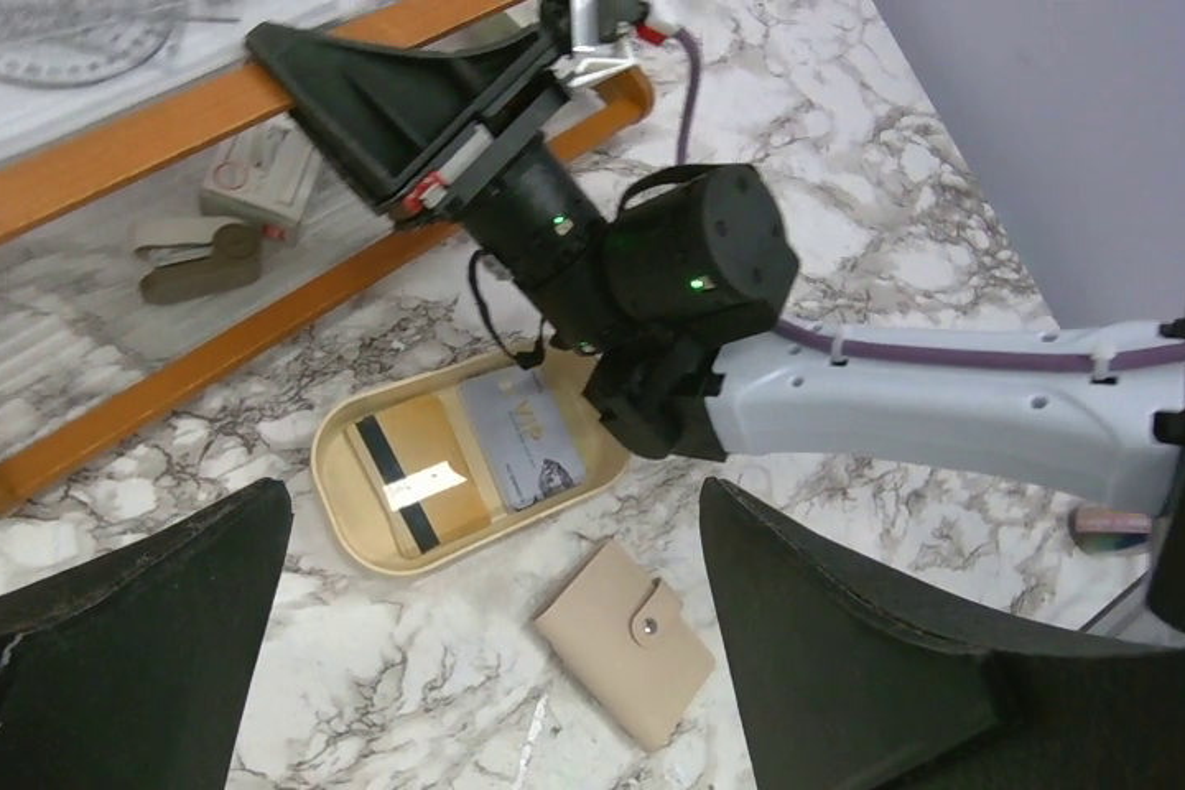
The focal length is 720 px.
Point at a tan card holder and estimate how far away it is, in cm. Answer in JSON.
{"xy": [634, 654], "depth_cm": 42.6}
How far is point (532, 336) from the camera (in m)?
0.489
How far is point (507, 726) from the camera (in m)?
0.405
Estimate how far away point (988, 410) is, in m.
0.281
